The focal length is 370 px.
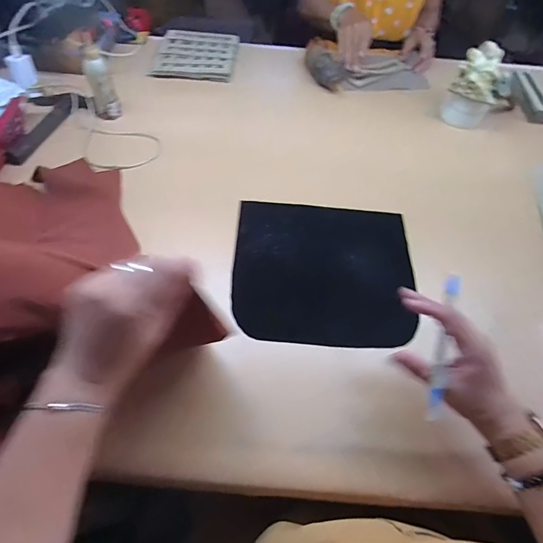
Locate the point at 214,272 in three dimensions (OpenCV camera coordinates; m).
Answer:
(-0.081, 0.002, 0.529)

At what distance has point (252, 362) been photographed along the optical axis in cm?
47.0

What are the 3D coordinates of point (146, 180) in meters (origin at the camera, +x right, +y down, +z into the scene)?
(-0.212, -0.155, 0.634)

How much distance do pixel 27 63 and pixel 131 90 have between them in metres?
0.18

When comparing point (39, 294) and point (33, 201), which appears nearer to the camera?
point (39, 294)

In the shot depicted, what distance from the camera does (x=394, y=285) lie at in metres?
0.54

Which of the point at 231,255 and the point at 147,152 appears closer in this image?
the point at 231,255

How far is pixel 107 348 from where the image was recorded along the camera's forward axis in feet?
0.93

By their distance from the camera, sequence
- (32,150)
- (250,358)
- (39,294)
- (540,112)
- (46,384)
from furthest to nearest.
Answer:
(540,112) → (32,150) → (250,358) → (39,294) → (46,384)

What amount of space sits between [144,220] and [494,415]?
51.6 cm

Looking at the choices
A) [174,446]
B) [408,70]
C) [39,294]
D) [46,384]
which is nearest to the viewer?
[46,384]

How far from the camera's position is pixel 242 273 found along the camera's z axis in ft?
1.80

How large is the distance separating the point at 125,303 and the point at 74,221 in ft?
1.16

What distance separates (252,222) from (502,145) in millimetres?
501

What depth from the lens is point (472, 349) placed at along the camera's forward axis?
0.36 metres

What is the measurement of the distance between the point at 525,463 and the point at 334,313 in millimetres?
275

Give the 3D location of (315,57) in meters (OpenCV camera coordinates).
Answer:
(0.094, -0.458, 0.799)

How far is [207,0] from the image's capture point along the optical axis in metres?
2.01

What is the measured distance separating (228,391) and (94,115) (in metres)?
0.57

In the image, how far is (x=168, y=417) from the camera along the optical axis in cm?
43.0

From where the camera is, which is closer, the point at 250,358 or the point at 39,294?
the point at 39,294

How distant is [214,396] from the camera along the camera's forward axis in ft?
1.48

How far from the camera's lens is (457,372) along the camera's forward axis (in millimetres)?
363
